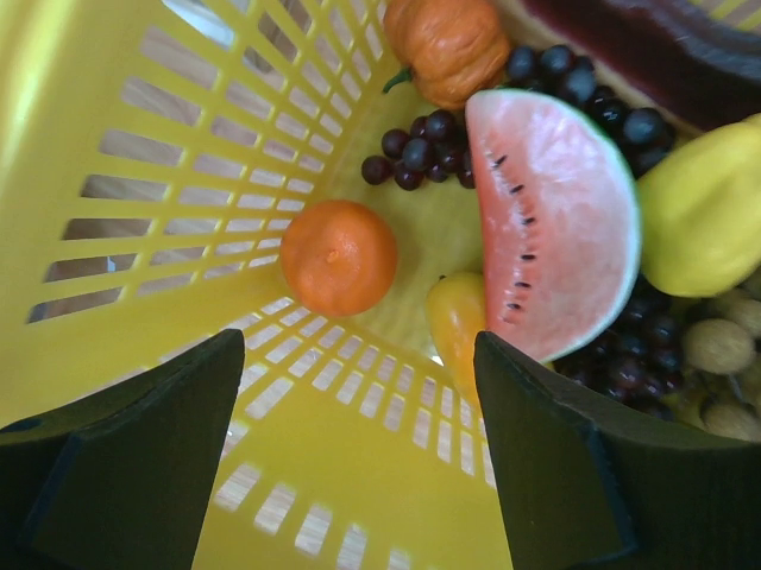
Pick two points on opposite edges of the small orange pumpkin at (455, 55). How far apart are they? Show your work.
Actual size ≈ 6.4 cm
Edge pixels: (396, 55), (508, 55)
Size in the image = 508 - 396 = 112 px
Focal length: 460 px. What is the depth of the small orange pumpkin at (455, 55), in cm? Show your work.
Depth = focal length * actual size / size in the image = 460 * 6.4 / 112 = 26.3 cm
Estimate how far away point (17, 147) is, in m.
0.119
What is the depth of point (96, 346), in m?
0.183
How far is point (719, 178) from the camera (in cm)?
21.5
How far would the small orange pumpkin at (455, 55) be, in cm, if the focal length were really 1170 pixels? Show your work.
Depth = focal length * actual size / size in the image = 1170 * 6.4 / 112 = 66.9 cm
